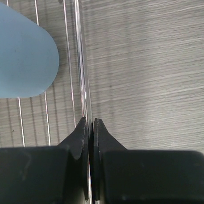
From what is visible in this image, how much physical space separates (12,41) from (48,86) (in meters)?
0.084

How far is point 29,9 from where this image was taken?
20.0cm

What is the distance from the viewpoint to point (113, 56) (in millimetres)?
204

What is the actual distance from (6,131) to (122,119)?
0.145 meters

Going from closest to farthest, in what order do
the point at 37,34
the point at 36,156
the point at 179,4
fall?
the point at 36,156, the point at 37,34, the point at 179,4

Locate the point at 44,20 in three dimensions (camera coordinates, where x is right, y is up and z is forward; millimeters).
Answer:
(-67, 95, 201)

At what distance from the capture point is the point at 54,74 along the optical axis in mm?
189

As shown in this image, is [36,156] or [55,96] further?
[55,96]

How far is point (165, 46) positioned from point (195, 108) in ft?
0.262

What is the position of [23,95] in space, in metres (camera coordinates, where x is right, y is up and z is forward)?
(-0.075, 0.006, 0.165)

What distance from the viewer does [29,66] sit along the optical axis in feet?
0.443

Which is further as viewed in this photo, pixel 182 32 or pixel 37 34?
pixel 182 32

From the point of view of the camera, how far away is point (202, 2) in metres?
0.195

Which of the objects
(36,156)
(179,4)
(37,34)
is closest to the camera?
(36,156)

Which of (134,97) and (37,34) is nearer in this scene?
(37,34)

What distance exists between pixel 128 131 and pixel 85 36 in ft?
0.405

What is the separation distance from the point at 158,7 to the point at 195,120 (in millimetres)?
137

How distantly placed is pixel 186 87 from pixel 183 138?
0.061 m

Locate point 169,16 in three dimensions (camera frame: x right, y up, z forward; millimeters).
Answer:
(76, 96, 198)

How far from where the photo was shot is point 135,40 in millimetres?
201

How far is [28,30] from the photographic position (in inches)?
5.22

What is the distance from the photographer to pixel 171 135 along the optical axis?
0.211m

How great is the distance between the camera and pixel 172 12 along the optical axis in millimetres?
197
